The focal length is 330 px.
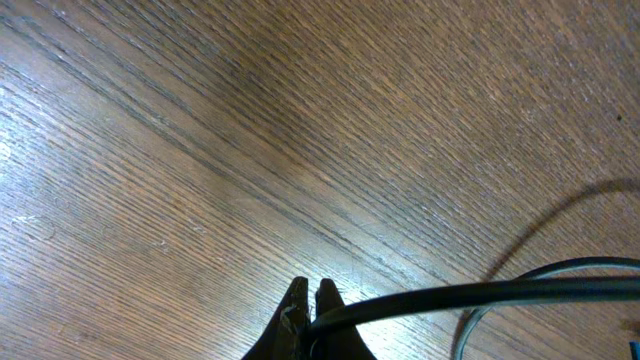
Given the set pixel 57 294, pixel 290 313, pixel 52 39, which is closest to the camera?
pixel 290 313

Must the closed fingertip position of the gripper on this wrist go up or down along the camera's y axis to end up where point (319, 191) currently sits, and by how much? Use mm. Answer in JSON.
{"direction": "up", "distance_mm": 30}

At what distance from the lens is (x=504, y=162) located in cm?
12.0

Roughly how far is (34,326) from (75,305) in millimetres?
21

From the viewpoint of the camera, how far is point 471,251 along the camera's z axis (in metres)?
0.134

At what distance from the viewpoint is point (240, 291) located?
0.437 feet

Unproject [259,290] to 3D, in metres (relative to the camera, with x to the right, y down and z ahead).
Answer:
(-0.025, 0.045, 0.134)

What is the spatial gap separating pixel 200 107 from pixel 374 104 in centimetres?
5.7

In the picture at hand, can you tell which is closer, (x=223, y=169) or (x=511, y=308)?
(x=223, y=169)

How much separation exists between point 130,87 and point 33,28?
1.15 inches

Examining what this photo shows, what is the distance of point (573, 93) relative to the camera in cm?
11.2

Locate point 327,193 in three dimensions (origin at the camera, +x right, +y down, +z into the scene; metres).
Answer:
(0.002, 0.005, 0.120)

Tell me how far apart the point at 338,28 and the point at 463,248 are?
0.097m

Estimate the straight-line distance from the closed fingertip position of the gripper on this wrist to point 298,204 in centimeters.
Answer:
3.6

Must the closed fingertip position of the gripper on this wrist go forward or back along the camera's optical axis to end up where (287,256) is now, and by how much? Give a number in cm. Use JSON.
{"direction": "forward", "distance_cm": 3.3}

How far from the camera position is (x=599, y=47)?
107mm

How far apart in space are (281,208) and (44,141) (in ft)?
0.267

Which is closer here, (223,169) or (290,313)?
(290,313)

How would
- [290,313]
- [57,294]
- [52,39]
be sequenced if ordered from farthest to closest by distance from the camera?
[57,294]
[52,39]
[290,313]

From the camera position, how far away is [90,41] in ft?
0.315

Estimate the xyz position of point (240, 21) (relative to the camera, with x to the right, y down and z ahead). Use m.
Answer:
(-0.024, -0.048, 0.097)

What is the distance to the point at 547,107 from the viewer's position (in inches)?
4.45

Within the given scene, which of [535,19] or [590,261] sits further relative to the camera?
[590,261]

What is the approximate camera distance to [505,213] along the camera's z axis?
0.420 feet

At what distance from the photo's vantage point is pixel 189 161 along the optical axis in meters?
0.112

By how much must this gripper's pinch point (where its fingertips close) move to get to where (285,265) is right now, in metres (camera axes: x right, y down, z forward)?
(-0.013, 0.000, 0.035)
